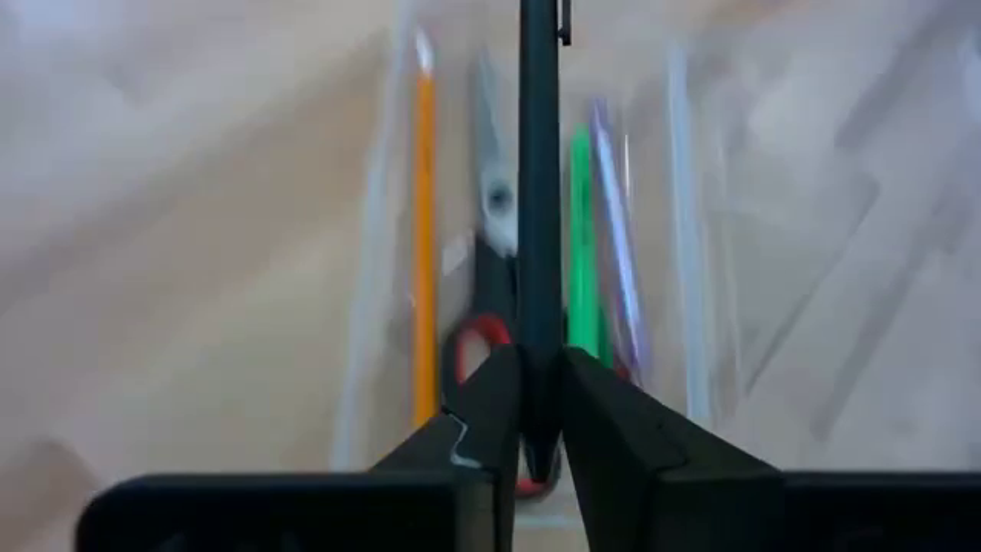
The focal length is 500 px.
Would shifting the pale lilac pen at <629, 324> to the right, in the camera's view, reduce its clearance from the orange pencil at <423, 370>?
a: no b: yes
Answer: a
Swiping on a touchscreen showing this image from the pale lilac pen at <629, 324> straight over to the orange pencil at <423, 370>, would the swipe go right or left?
a: right b: left
Answer: b
